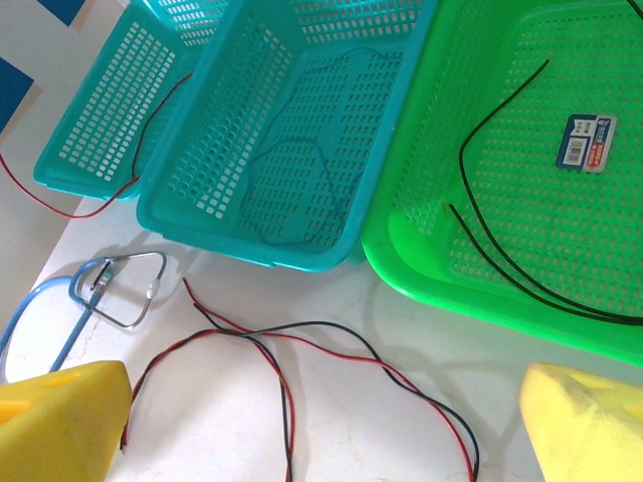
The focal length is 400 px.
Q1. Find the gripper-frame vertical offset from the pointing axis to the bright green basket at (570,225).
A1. 2.3 inches down

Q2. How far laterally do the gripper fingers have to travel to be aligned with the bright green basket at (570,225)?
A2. 7.8 inches right

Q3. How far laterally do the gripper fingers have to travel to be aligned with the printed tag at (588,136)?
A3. 8.8 inches right

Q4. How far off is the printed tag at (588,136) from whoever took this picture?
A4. 13.0 inches

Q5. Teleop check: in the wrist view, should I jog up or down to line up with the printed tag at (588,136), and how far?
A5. 0.1 inches up

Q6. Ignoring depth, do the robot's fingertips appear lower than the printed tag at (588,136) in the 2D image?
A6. yes

